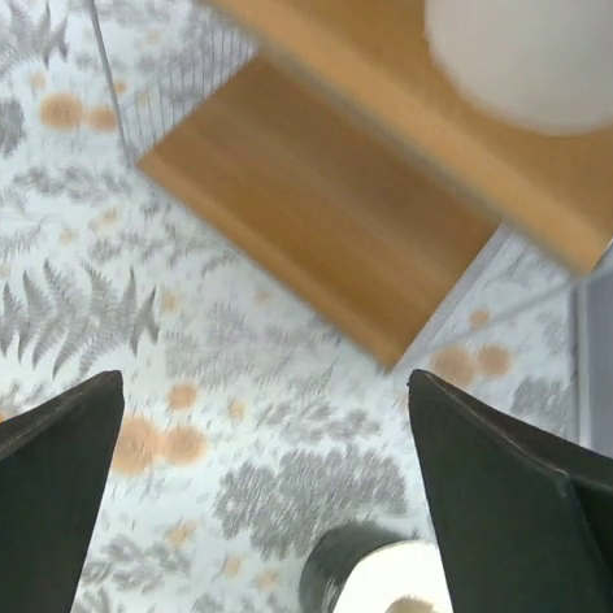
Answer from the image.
What is the remaining forward travel for the fingers to reach the plain white paper towel roll at (x=547, y=65)? Answer in mm.
=> 110 millimetres
Does the plain white paper towel roll at (x=547, y=65) appear on the left or right relative to the tool tip?
=> Right
